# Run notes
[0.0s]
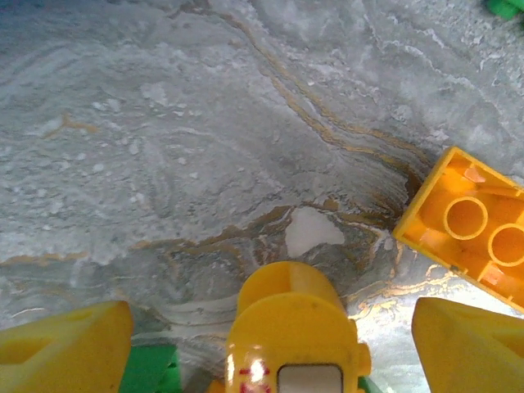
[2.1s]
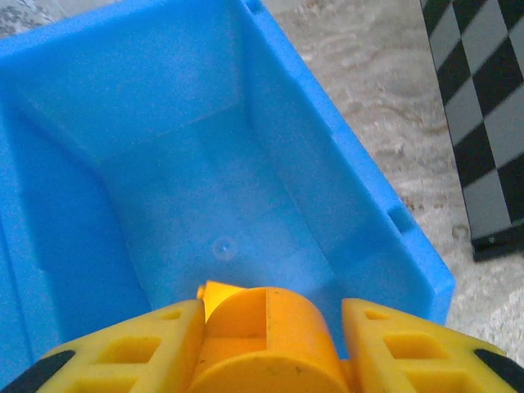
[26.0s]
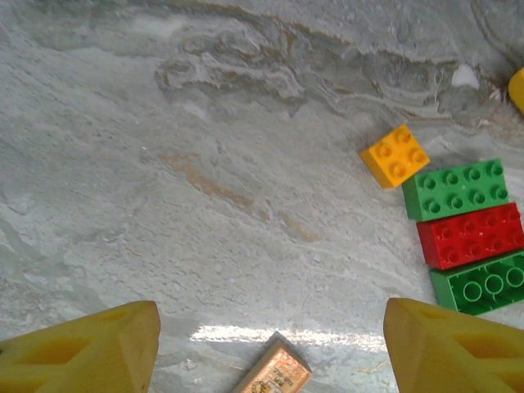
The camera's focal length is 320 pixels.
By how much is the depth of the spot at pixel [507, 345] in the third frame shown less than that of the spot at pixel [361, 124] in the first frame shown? 0.049 metres
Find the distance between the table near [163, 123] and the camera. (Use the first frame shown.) about 0.117 metres
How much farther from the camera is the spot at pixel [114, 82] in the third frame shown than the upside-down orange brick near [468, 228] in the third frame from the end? 0.124 metres
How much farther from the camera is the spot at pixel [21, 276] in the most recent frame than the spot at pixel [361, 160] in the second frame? 0.074 metres
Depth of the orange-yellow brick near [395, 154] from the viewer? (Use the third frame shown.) about 0.213 metres
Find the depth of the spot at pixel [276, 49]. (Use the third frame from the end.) about 0.113 metres
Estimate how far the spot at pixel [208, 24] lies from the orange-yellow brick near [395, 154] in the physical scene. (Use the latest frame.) about 0.159 metres
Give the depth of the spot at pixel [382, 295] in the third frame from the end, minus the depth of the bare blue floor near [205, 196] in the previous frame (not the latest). -0.128 metres
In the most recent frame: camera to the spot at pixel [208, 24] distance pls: about 0.227 metres
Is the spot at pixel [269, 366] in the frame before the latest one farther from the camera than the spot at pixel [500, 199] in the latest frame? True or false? false
